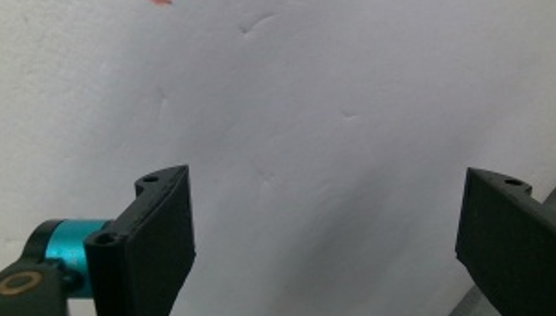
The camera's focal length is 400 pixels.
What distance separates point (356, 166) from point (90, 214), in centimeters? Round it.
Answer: 11
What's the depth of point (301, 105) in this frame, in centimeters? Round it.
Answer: 14
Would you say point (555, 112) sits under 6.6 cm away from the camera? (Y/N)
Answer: N
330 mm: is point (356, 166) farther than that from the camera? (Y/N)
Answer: N
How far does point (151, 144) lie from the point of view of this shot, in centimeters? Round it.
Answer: 15
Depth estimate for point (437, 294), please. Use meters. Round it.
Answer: 0.15
